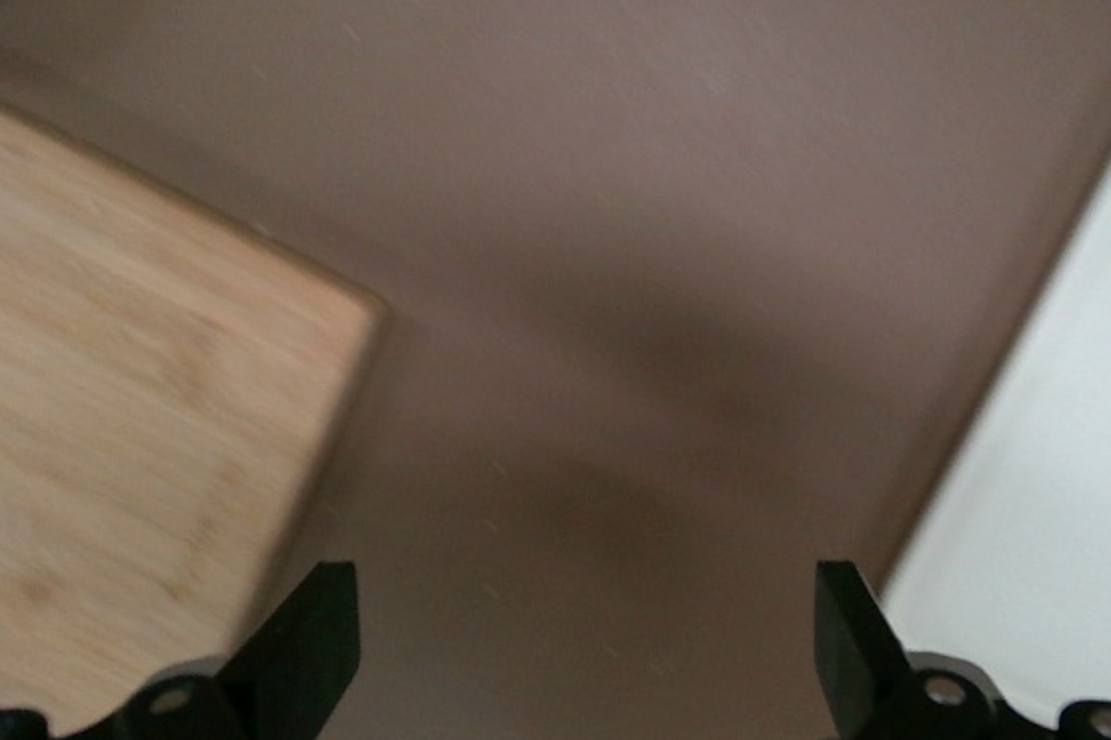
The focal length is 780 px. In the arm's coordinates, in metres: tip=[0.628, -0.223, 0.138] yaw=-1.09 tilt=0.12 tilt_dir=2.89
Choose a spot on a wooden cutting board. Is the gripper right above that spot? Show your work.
Wooden cutting board: at (133, 457)
Going straight down, the gripper lands at: (641, 375)
Gap right in the image ≈ -0.206 m
Gap up in the image ≈ -0.030 m
Image right, in the arm's axes = (cos(yaw), sin(yaw)) = (cos(-1.09), sin(-1.09)) = (0.462, -0.887)
Image up, in the arm's axes = (-sin(yaw), cos(yaw)) = (0.887, 0.462)
Move = gap right × image right + gap up × image up = -0.206 × (0.462, -0.887) + (-0.030) × (0.887, 0.462) = (-0.122, 0.169) m
Goal = tip + move = (0.628, -0.223) + (-0.122, 0.169) = (0.506, -0.054) m
Distance to move = √((-0.122)² + 0.169²) = 0.208 m
Lined up (within 0.02 m)? 0.208 ≥ 0.02, so no
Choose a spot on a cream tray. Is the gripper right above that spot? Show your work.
Cream tray: at (1109, 457)
Going straight down, the gripper lands at: (641, 375)
Gap right in the image ≈ 0.181 m
Gap up in the image ≈ -0.031 m
Image right, in the arm's axes = (cos(yaw), sin(yaw)) = (cos(-1.09), sin(-1.09)) = (0.462, -0.887)
Image up, in the arm's axes = (-sin(yaw), cos(yaw)) = (0.887, 0.462)
Move = gap right × image right + gap up × image up = 0.181 × (0.462, -0.887) + (-0.031) × (0.887, 0.462) = (0.056, -0.175) m
Goal = tip + move = (0.628, -0.223) + (0.056, -0.175) = (0.684, -0.398) m
Distance to move = √(0.056² + (-0.175)²) = 0.184 m
Lined up (within 0.02 m)? 0.184 ≥ 0.02, so no
